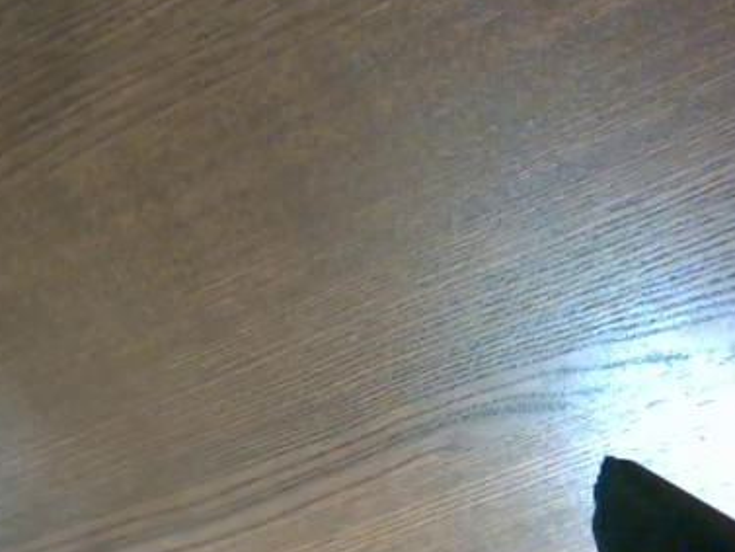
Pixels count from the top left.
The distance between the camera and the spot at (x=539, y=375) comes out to 26.3 centimetres.
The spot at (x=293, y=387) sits 25.2 centimetres from the camera.
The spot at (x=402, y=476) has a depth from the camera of 26.8 centimetres.
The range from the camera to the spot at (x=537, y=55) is 23.0 centimetres.
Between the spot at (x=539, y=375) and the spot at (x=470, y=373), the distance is 2.7 centimetres.
